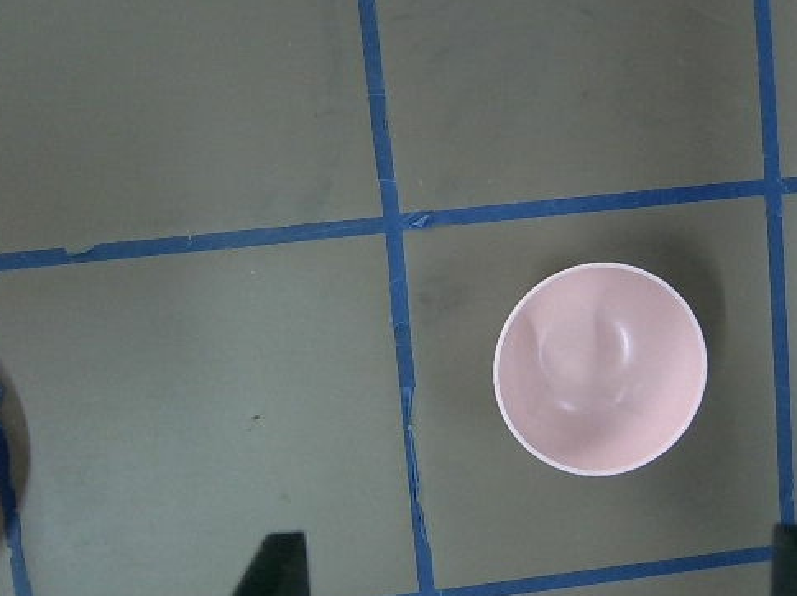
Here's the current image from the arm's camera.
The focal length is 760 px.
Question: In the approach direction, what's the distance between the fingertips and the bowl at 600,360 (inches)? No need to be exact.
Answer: It's 12in.

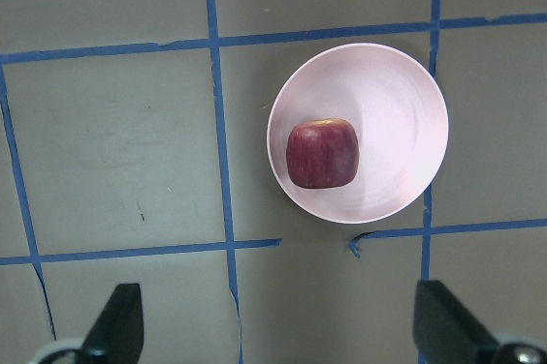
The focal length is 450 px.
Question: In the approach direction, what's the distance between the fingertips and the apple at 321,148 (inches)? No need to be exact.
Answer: It's 12in.

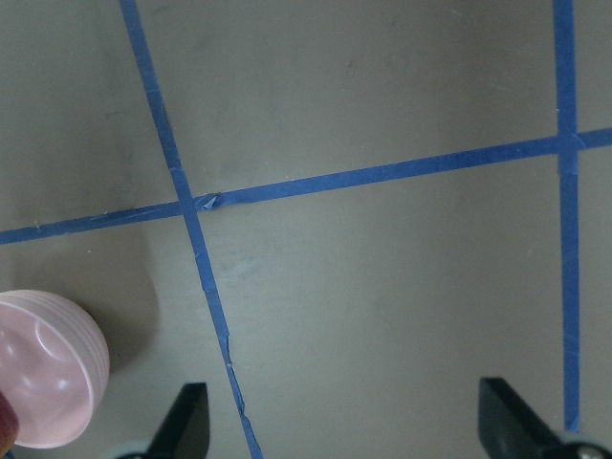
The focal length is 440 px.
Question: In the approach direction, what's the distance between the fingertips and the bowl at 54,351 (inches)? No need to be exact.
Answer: It's 7in.

